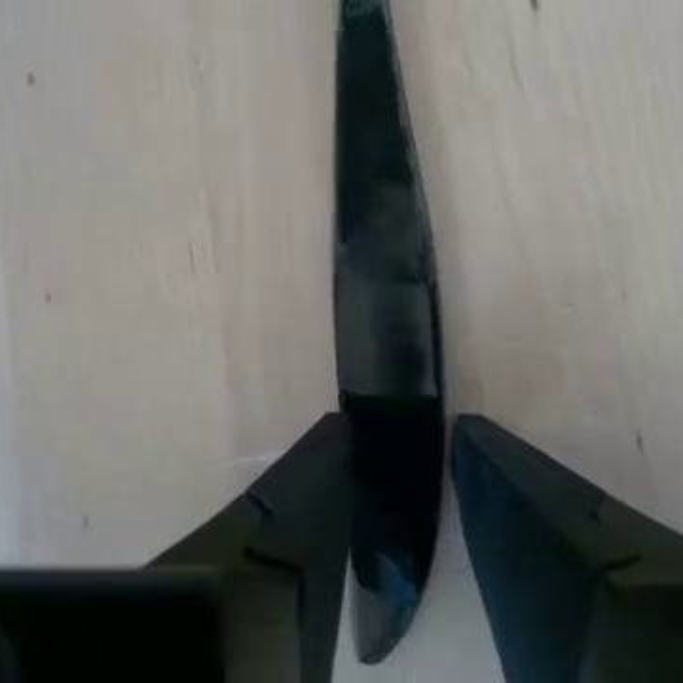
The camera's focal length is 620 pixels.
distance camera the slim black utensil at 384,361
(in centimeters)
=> 8.8 centimetres.
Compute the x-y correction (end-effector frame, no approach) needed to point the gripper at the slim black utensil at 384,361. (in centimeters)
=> Left by 0.6 centimetres, up by 2.2 centimetres.
